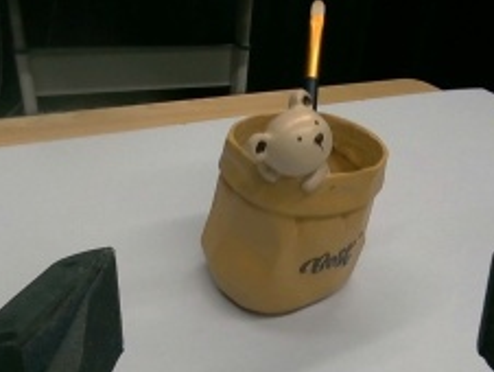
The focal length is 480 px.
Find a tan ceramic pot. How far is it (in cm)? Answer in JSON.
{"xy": [283, 235], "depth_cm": 20.5}
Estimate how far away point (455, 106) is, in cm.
51.9
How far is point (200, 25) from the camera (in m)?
1.643
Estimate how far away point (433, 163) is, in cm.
40.1
